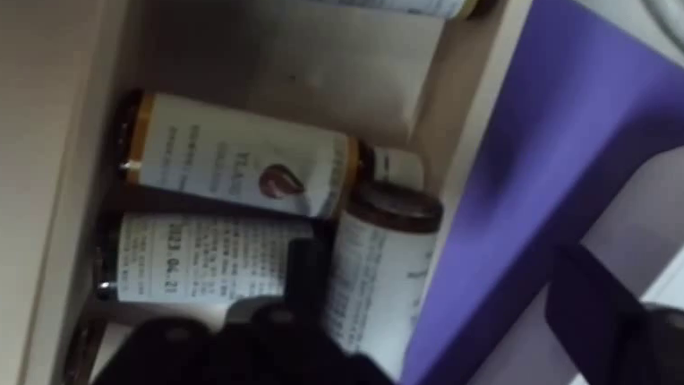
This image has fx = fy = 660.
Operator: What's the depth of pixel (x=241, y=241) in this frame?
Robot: about 170 millimeters
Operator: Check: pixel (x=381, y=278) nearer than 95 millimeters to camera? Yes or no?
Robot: no
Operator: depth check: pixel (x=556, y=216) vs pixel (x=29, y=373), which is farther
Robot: pixel (x=556, y=216)
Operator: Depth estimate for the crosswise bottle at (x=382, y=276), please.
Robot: about 160 millimeters
